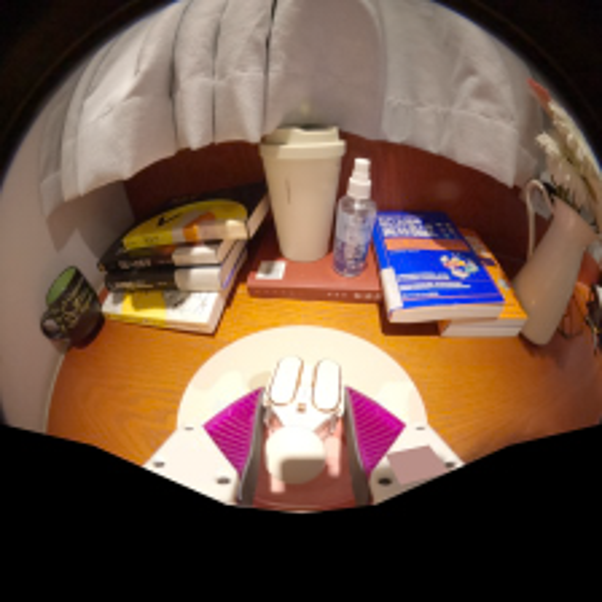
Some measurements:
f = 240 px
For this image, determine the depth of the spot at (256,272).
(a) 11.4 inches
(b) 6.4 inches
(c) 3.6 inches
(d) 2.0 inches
a

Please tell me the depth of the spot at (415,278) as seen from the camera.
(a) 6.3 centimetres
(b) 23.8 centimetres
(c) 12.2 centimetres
b

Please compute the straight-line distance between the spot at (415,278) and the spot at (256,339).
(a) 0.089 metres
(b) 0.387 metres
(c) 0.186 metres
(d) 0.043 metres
c

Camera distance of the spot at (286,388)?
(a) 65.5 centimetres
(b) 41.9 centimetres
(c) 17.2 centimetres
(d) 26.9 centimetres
c

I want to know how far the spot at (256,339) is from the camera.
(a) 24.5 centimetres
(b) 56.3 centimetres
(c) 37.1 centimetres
a

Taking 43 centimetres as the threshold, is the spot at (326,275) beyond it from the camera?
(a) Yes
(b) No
b

